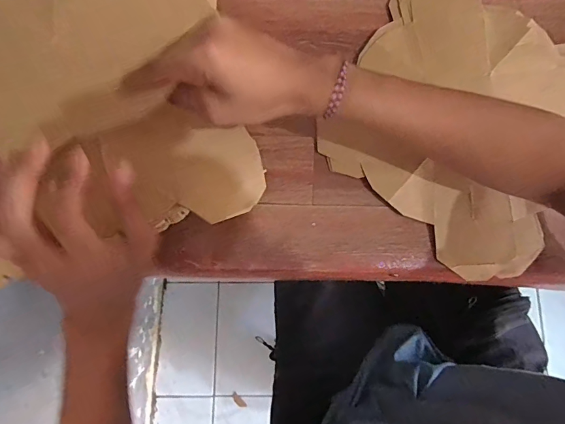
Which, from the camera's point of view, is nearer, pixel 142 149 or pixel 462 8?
pixel 142 149

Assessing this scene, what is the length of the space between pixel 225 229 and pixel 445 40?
0.322 meters

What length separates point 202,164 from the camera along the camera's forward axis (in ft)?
1.266

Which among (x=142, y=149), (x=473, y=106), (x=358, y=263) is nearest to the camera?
(x=473, y=106)

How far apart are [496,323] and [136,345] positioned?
2.931ft

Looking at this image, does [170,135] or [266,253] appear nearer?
[170,135]

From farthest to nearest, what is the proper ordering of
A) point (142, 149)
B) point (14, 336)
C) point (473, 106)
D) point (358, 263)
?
point (14, 336), point (358, 263), point (142, 149), point (473, 106)

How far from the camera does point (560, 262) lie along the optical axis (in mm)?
390

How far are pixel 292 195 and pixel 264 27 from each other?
219mm

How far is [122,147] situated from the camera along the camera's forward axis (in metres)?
0.365

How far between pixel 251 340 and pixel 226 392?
5.96 inches

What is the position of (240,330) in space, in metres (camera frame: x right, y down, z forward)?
(-0.116, 0.334, 1.143)

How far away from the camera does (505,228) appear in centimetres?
39.3

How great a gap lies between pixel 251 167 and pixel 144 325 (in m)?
0.845

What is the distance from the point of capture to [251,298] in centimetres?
114.0

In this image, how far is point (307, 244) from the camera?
0.425 metres

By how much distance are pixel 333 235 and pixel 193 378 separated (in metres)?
0.888

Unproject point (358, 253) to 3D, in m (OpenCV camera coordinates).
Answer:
(0.082, 0.045, 0.422)

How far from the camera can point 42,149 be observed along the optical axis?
0.814ft

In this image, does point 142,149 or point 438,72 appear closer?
point 142,149

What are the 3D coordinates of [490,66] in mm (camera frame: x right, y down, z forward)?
(227, -158, 418)

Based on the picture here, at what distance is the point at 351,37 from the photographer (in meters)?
0.467

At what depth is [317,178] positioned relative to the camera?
436 mm
